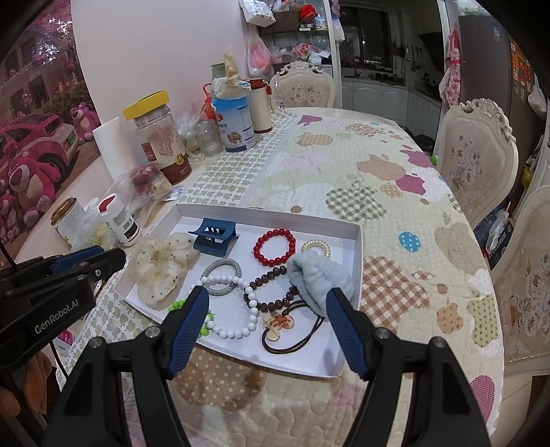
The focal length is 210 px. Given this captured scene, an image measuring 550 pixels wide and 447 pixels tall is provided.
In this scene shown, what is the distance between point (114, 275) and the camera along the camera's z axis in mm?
321

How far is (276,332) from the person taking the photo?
0.726 feet

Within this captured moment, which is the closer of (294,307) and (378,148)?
(294,307)

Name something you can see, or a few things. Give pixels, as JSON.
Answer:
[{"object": "whole bear-charm hair tie", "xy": [279, 324]}, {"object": "white tray", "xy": [356, 240]}, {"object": "white bead bracelet", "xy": [241, 309]}]

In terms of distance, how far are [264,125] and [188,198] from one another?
0.386 m

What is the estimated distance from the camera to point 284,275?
279 millimetres

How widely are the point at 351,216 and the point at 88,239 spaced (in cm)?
52.6

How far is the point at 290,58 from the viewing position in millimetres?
1160

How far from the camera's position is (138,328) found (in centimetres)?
25.1

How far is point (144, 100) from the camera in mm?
343

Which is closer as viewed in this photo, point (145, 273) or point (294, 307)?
point (294, 307)

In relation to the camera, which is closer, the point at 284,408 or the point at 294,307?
the point at 284,408

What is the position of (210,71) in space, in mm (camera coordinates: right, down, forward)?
(-250, -751, 727)

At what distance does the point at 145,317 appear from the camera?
26.3 cm

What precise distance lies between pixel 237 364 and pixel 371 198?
0.352 m

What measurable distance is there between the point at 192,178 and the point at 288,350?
19.03 inches

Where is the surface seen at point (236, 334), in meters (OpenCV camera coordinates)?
(-0.034, 0.119, 0.230)

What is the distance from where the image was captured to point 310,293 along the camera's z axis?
8.88 inches
